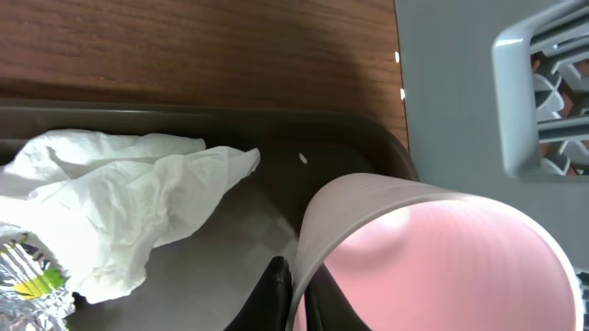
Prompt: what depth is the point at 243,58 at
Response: It's roughly 6.0 inches from the lens.

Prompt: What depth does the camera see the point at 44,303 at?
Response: Estimated at 4.1 inches.

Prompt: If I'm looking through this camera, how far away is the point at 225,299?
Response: 5.7 inches, roughly.

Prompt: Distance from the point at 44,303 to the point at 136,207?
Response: ~1.7 inches

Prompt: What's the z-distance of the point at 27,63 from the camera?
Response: Its depth is about 4.9 inches.

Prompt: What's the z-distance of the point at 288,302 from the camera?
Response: The depth is 2.9 inches.

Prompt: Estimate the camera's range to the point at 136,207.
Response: Close to 4.5 inches.

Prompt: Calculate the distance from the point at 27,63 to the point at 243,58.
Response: ~3.6 inches

